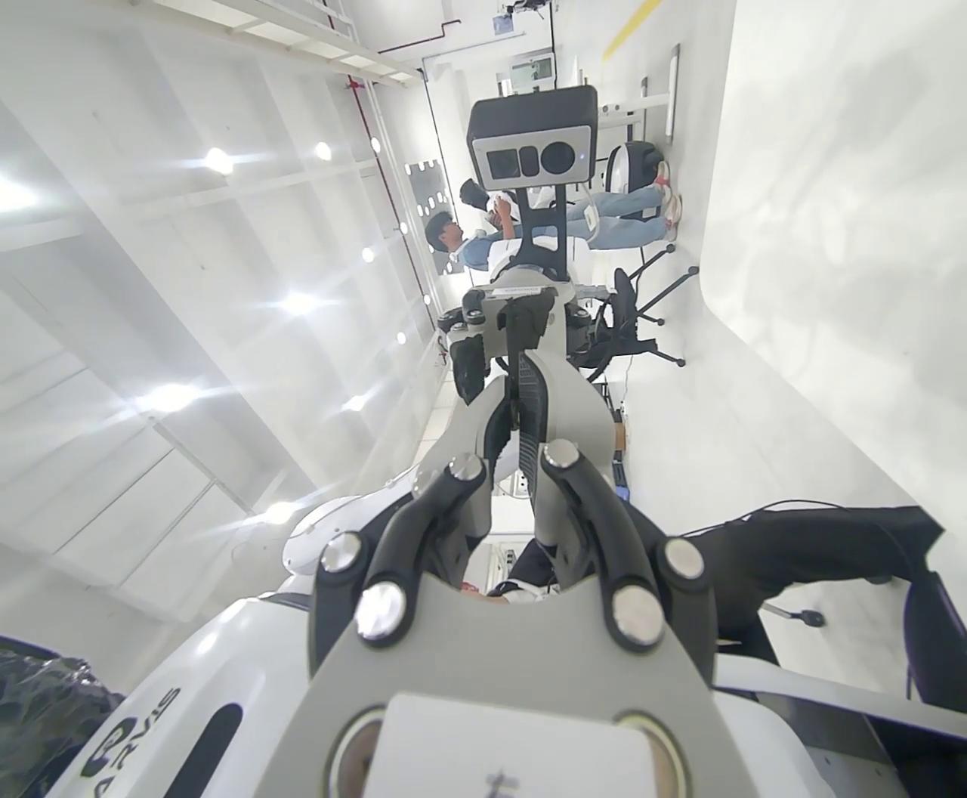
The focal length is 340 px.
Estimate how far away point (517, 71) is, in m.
4.97
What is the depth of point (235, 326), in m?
3.22
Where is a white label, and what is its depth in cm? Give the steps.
Location: (438, 746)
Edge pixels: (378, 745), (648, 745)
Size in pixels = 648 - 378 = 270 px
True size ≈ 3.6 cm
Distance from the camera = focal length · true size / size in pixels = 340 · 3.6 / 270 = 4.5 cm
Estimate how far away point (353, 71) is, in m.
4.91
